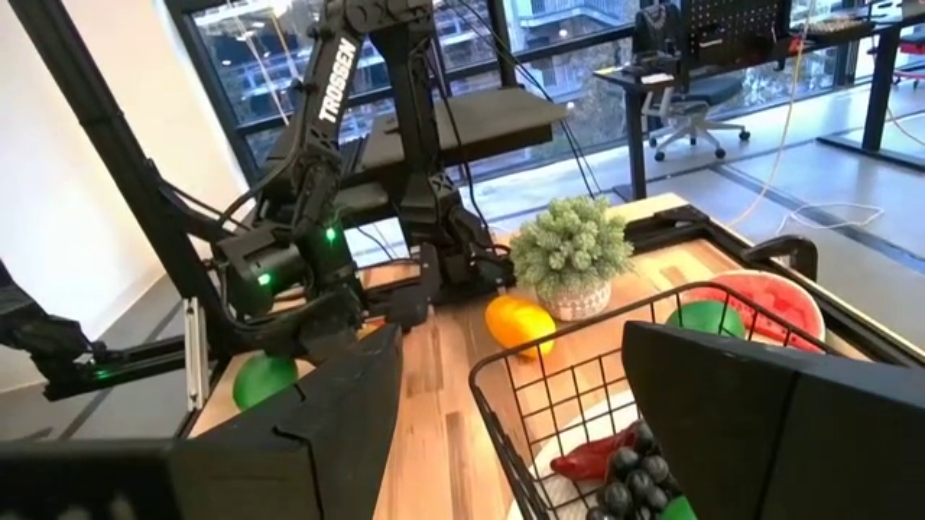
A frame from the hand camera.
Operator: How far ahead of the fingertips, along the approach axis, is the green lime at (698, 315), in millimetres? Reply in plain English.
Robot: The approach-axis offset between the TCP and the green lime at (698, 315) is 316 millimetres.
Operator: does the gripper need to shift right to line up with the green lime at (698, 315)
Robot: Yes
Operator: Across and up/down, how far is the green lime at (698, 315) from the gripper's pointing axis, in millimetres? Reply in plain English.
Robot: The sideways and vertical offset from the gripper's axis to the green lime at (698, 315) is 214 millimetres to the right and 157 millimetres down.
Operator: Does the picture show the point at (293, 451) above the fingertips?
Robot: No.
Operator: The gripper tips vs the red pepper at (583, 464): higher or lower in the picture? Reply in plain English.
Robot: The gripper tips are higher in the picture.
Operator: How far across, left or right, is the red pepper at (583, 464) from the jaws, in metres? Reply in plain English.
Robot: The TCP must translate sideways to align with the red pepper at (583, 464), by 0.083 metres to the right.
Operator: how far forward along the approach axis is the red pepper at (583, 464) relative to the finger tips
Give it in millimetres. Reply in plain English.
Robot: In the pointing direction, the distance still to close between the jaws and the red pepper at (583, 464) is 208 millimetres.
